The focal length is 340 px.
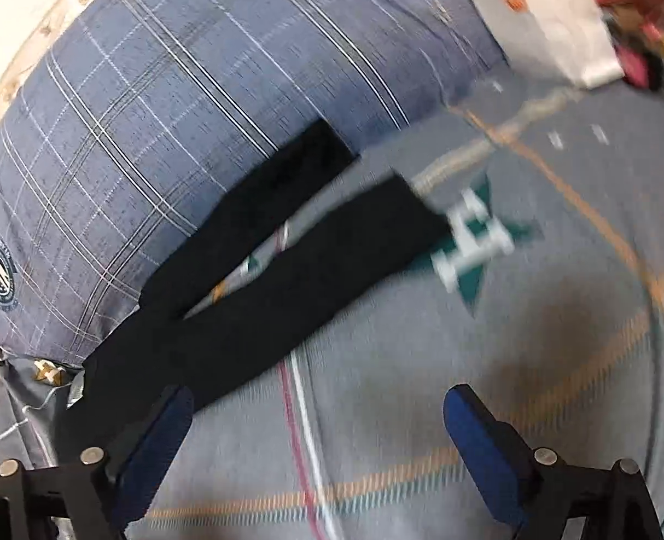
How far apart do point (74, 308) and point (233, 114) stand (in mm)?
466

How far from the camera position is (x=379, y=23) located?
359mm

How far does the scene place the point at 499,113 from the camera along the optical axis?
32.4 centimetres

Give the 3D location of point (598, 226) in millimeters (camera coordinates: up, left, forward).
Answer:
(37, -205, 198)

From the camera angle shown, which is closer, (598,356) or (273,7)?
(598,356)

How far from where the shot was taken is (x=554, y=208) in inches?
8.93

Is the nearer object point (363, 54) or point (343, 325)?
point (343, 325)

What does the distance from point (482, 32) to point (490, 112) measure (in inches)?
5.48

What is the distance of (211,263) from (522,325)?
14.31 inches

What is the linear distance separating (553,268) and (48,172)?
67.3 centimetres

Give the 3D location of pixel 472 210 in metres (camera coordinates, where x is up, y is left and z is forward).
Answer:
(0.052, -0.121, 0.270)

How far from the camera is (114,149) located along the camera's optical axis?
1.311ft

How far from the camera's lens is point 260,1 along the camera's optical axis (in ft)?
1.097

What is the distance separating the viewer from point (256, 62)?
1.226 feet

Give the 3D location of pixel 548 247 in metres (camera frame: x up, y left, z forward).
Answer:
(0.019, -0.162, 0.214)

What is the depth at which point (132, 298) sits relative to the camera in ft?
1.677

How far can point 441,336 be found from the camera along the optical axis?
0.227 m

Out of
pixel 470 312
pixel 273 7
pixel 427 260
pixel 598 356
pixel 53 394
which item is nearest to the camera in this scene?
pixel 598 356

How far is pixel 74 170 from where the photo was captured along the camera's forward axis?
15.79 inches

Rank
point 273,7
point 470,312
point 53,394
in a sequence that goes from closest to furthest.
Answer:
1. point 470,312
2. point 273,7
3. point 53,394

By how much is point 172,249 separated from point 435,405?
441 mm

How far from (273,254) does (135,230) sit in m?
0.253

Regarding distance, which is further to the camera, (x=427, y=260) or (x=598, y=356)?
(x=427, y=260)
